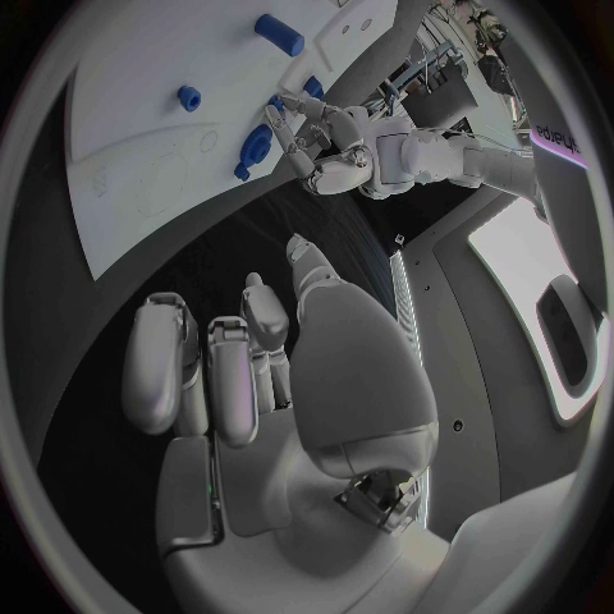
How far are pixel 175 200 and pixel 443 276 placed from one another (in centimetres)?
251.8

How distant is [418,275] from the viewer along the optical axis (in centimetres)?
208.2

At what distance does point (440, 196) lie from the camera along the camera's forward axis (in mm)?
2111

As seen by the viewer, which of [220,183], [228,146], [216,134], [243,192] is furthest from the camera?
[243,192]

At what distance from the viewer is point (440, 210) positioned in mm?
2218

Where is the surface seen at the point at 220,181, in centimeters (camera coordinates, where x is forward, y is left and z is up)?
(21.6, 12.3, 15.2)

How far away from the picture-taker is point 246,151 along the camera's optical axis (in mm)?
199

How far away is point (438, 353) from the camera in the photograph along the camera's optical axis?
53.86 inches

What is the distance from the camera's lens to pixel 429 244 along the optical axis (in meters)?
2.208

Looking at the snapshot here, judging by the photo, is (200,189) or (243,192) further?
(243,192)

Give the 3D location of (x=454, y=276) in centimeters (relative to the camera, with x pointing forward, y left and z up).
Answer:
(161.6, -186.9, 29.4)

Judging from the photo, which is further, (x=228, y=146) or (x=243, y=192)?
(x=243, y=192)

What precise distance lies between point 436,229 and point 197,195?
10.713 ft

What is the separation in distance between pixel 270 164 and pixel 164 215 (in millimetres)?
265

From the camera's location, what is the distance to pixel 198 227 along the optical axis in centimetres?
27.2

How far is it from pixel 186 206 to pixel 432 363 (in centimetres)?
192.8

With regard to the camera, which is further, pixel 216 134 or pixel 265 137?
pixel 265 137

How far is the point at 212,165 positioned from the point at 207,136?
4.7 centimetres

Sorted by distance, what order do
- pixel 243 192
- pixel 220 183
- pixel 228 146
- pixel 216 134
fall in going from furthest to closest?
pixel 243 192
pixel 220 183
pixel 228 146
pixel 216 134

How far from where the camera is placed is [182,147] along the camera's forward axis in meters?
0.111

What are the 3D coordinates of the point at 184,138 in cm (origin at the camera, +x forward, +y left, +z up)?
(10.6, 10.7, 12.3)

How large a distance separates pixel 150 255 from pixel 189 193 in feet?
0.305

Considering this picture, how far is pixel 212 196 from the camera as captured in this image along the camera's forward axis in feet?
0.738
